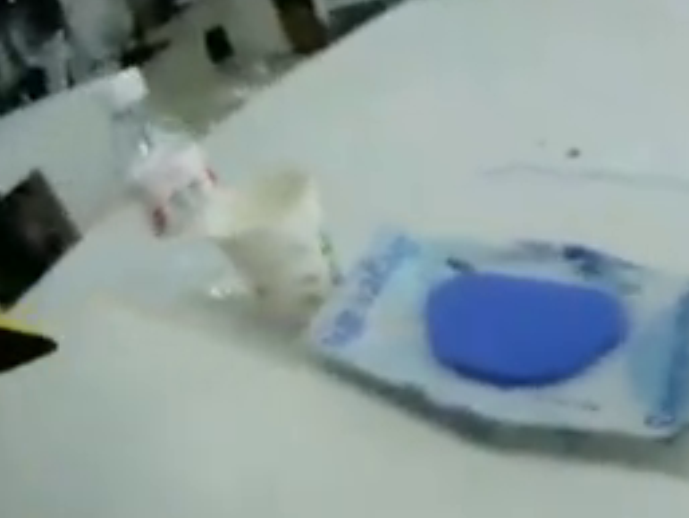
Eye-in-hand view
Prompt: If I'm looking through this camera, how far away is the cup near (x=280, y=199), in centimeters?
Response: around 34.1 cm

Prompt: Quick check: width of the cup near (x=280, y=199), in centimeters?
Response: around 5.7 cm

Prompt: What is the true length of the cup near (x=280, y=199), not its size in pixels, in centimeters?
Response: around 9.0 cm

